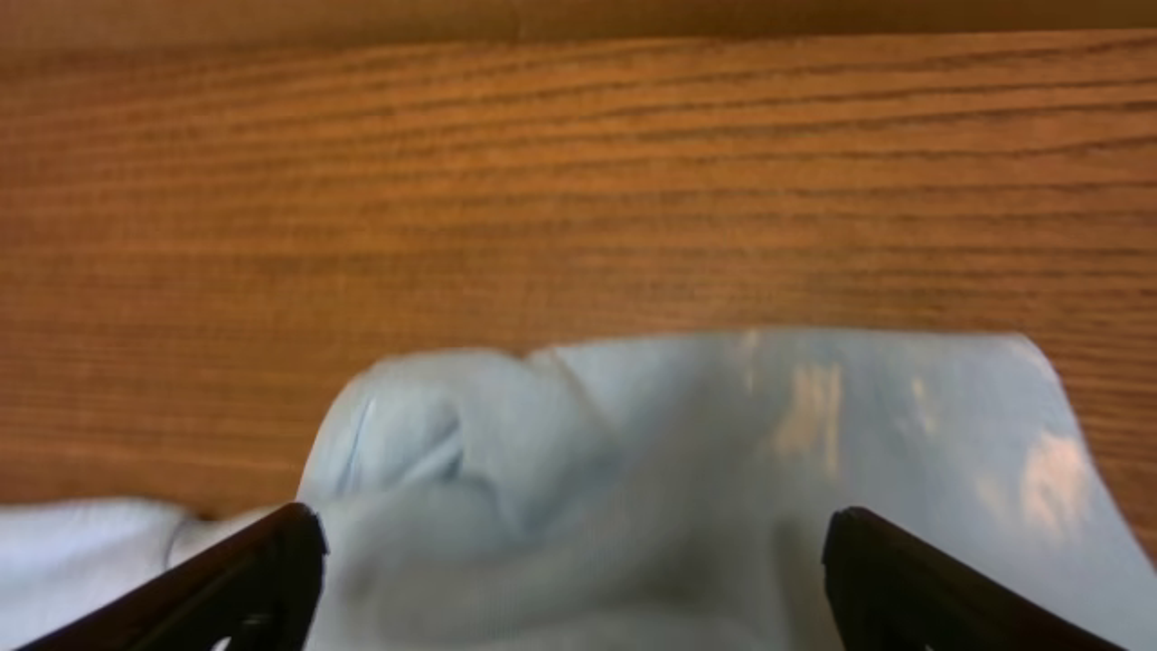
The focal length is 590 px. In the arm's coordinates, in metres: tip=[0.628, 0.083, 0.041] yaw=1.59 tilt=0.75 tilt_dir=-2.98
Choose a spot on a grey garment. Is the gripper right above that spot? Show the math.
Grey garment: at (575, 496)
Going straight down, the gripper lands at: (592, 531)
Gap right in the image ≈ -0.004 m
Gap up in the image ≈ 0.007 m
Image right, in the arm's axes = (cos(yaw), sin(yaw)) = (cos(1.59), sin(1.59)) = (-0.019, 1.000)
Image up, in the arm's axes = (-sin(yaw), cos(yaw)) = (-1.000, -0.019)
Move = gap right × image right + gap up × image up = -0.004 × (-0.019, 1.000) + 0.007 × (-1.000, -0.019) = (-0.007, -0.004) m
New position = tip + move = (0.628, 0.083) + (-0.007, -0.004) = (0.621, 0.079) m
Length of the move = √((-0.007)² + (-0.004)²) = 0.008 m
Lined up (within 0.02 m)? 0.008 < 0.02, so yes
